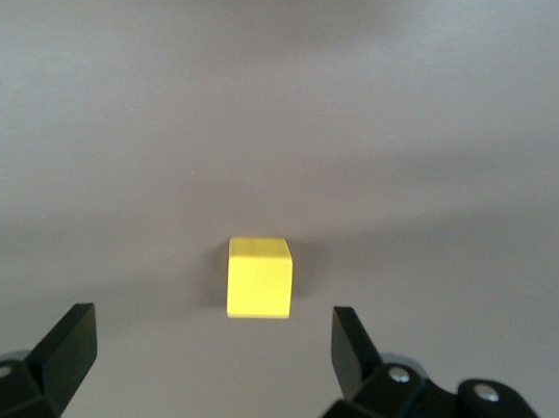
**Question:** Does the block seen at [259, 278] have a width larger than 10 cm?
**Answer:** No

